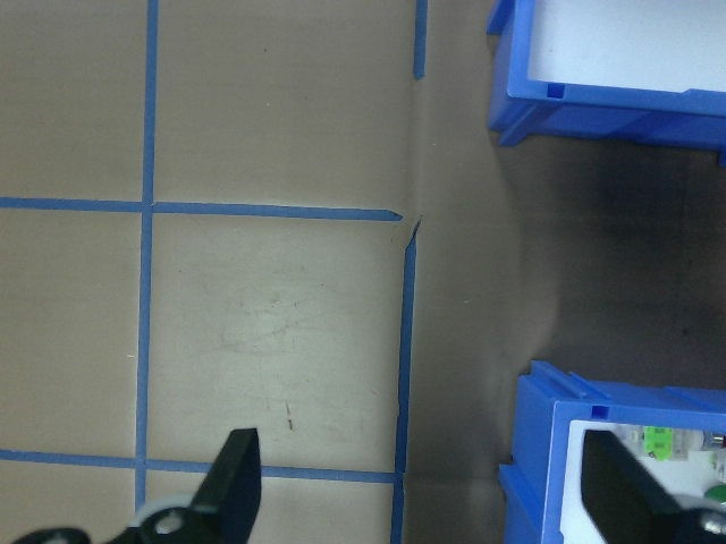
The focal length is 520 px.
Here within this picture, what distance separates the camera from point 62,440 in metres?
0.482

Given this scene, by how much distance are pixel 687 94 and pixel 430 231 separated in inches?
8.34

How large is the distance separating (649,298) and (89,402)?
1.673 feet

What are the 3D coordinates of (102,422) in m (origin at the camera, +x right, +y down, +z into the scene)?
(-0.243, 0.137, 0.480)

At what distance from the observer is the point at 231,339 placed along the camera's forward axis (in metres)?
0.473

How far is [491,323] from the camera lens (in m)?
0.463

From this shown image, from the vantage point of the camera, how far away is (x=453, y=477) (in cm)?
46.7

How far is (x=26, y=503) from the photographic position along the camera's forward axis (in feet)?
1.592

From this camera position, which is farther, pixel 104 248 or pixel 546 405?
pixel 104 248

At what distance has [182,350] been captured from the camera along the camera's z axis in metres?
0.475

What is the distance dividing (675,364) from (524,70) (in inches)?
11.53

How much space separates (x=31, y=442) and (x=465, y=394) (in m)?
0.401

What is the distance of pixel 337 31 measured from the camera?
0.463m

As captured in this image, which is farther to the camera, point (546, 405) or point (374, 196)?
point (374, 196)

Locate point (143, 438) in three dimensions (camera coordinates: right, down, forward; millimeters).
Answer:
(-205, 151, 479)

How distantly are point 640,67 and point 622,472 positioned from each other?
427 mm

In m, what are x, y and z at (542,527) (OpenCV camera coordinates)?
(0.111, 0.161, 0.331)

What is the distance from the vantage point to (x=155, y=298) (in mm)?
475

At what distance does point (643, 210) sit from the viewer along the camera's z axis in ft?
1.492

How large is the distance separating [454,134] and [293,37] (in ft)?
0.546

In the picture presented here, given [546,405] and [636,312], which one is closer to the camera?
[546,405]
